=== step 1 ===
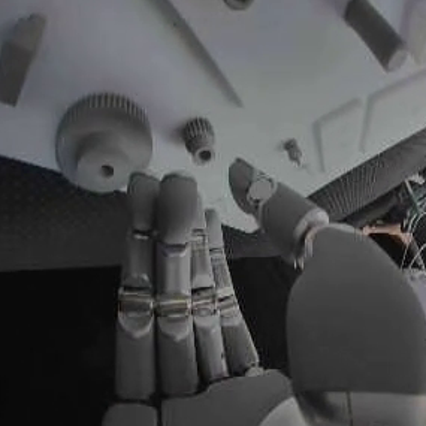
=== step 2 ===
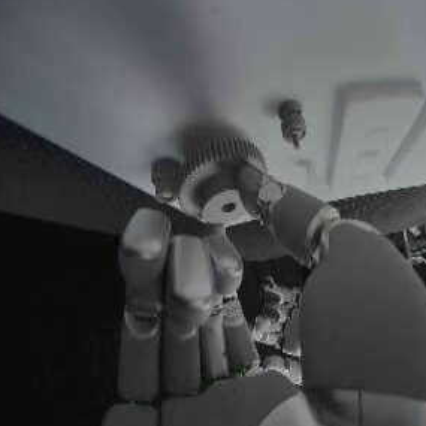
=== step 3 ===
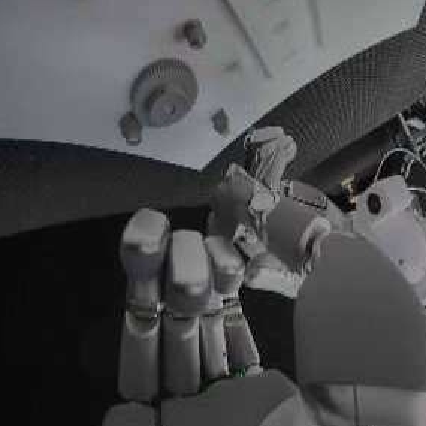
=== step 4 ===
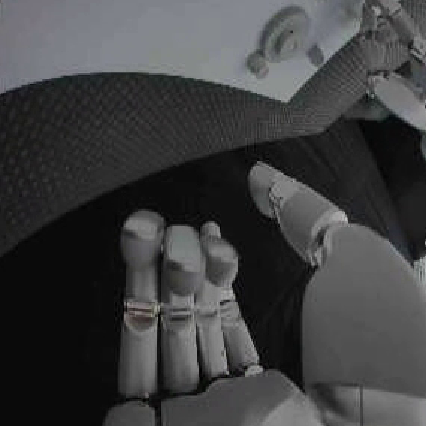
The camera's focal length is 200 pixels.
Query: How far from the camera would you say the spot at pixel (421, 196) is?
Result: approximately 1551 mm
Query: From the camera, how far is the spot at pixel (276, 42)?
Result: approximately 181 mm
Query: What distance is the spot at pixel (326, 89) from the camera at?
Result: approximately 376 mm
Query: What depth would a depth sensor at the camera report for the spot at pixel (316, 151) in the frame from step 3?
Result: approximately 502 mm
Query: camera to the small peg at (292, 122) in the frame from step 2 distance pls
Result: approximately 97 mm
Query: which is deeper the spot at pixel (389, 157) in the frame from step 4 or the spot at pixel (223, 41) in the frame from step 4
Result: the spot at pixel (389, 157) in the frame from step 4
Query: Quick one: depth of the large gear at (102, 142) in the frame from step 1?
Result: approximately 101 mm
